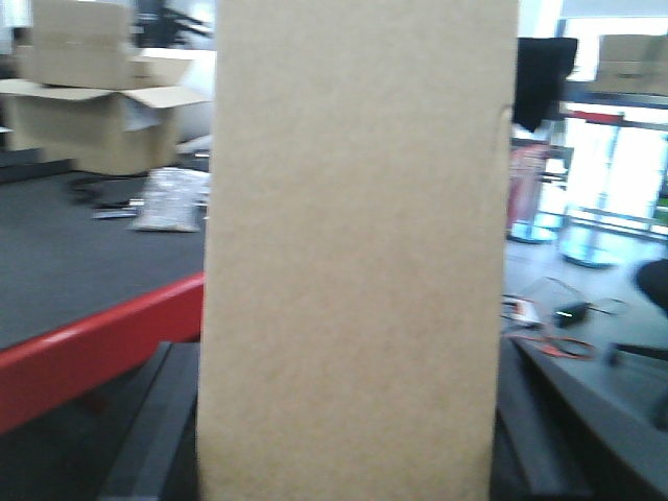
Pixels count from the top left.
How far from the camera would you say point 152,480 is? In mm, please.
69 mm

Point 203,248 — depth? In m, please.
1.029 m

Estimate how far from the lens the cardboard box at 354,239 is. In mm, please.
81 mm

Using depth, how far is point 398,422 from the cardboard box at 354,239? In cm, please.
3.0 cm

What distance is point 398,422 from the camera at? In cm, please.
8.2 cm

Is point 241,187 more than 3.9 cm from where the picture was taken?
yes

